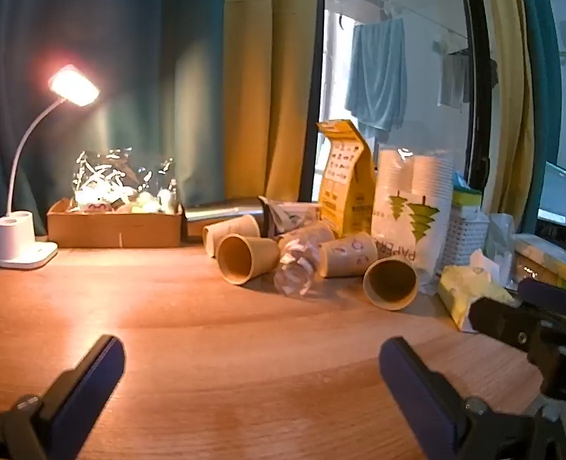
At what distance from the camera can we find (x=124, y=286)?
0.370m

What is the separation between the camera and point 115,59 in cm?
49.1

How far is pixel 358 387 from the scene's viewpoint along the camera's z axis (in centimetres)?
24.5

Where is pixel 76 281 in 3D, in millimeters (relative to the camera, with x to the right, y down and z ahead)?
(-288, 68, 357)

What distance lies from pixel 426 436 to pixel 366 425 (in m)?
0.163

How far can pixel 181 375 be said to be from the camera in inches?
9.17

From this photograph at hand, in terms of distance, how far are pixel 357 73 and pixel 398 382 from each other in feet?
6.336

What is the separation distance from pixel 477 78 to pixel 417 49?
27.65 inches

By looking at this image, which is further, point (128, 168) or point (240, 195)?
point (240, 195)

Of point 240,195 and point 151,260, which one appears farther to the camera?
point 240,195

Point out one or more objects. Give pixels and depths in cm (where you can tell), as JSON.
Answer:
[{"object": "clear plastic cup", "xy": [297, 265]}, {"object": "wooden table", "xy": [202, 380], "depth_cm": 23.2}, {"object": "lit white desk lamp", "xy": [24, 245], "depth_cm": 37.5}, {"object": "cardboard box", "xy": [114, 227], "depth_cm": 49.1}]

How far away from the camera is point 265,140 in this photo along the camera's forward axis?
0.617m

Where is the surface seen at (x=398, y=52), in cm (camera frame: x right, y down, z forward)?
(66.9, -99.9, 143.2)

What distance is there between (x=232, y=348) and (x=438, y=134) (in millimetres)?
2064

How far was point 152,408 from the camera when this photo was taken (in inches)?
7.43

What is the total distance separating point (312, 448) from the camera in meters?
0.177

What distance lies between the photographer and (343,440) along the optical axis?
7.28 inches

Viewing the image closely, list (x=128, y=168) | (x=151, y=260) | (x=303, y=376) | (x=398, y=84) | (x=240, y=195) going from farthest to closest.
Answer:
1. (x=398, y=84)
2. (x=240, y=195)
3. (x=128, y=168)
4. (x=151, y=260)
5. (x=303, y=376)
